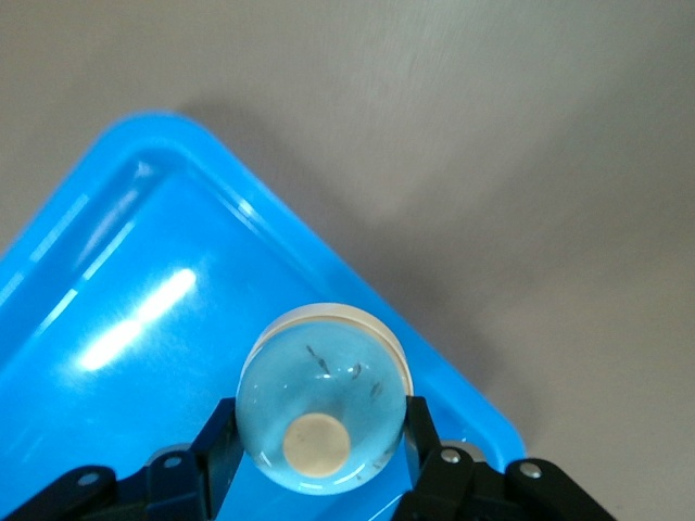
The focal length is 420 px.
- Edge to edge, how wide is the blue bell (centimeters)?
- 5.6 centimeters
